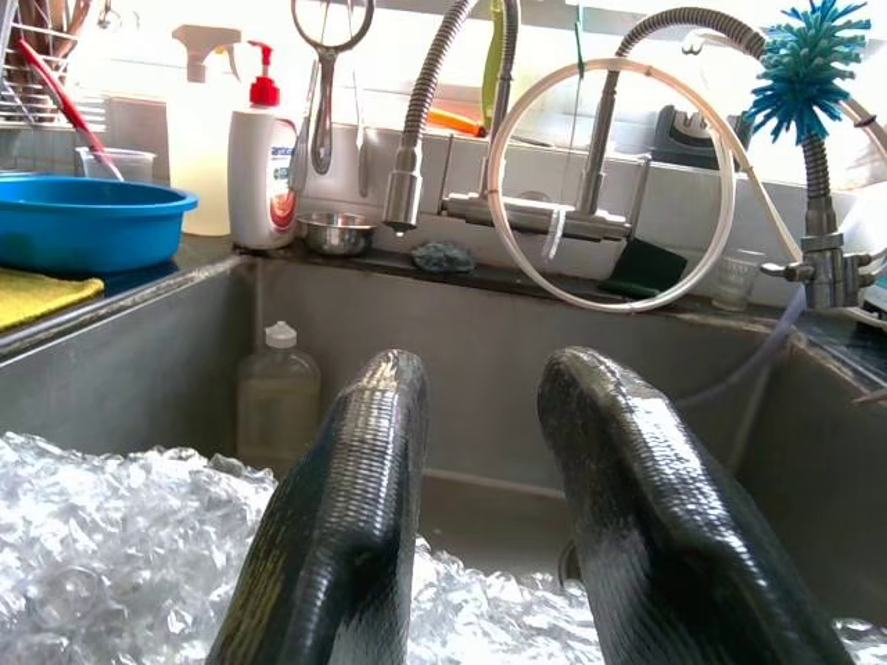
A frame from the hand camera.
Quick check: the metal bowl @ (334, 234) wider than 1.4 inches?
Yes
